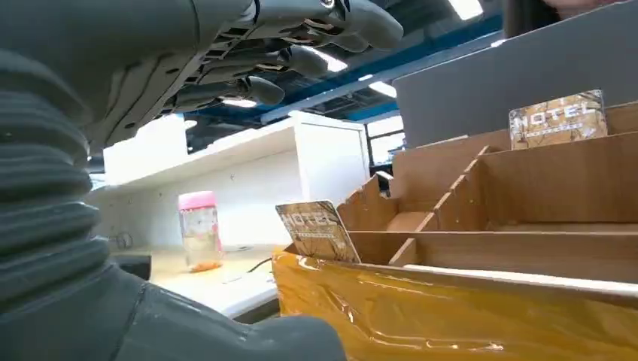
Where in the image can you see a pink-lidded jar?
(199, 230)

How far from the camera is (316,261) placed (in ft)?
0.63

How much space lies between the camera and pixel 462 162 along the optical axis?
293mm

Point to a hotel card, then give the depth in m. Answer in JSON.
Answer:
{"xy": [316, 230], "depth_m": 0.184}

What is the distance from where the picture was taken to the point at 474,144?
0.927ft
